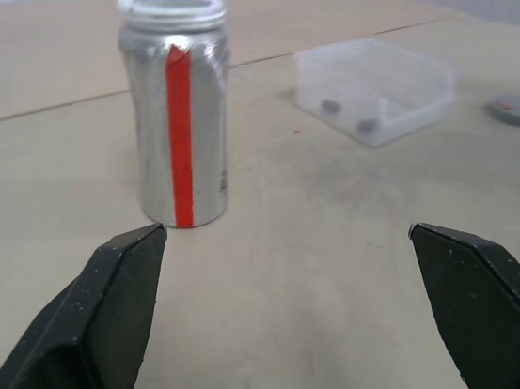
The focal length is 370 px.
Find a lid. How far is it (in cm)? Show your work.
Pixel: (168, 10)
Endpoints: (119, 10), (225, 10)
Apparent size = 225 - 119 = 106 px
Actual size: about 4.3 cm
Distance from the camera = focal length * actual size / apparent size = 370 * 4.3 / 106 = 15.0 cm
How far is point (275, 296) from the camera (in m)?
0.174
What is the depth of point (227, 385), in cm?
14.1
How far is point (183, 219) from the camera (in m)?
0.202
